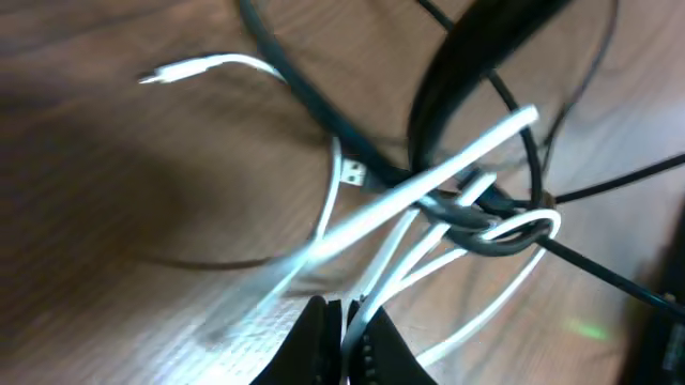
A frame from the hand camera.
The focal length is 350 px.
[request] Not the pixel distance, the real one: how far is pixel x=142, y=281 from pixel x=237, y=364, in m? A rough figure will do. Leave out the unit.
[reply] 0.05
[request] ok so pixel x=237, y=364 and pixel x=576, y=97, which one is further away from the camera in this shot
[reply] pixel x=576, y=97
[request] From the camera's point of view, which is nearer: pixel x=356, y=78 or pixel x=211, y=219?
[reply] pixel x=211, y=219
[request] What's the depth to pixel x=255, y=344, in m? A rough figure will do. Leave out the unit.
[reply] 0.15
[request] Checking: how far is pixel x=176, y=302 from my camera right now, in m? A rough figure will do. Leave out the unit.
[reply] 0.14
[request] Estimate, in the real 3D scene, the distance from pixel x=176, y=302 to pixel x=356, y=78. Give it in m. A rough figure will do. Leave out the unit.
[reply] 0.14
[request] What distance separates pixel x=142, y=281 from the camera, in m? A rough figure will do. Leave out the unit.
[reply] 0.13
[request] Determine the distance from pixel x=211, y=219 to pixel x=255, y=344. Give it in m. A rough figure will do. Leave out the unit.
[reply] 0.06
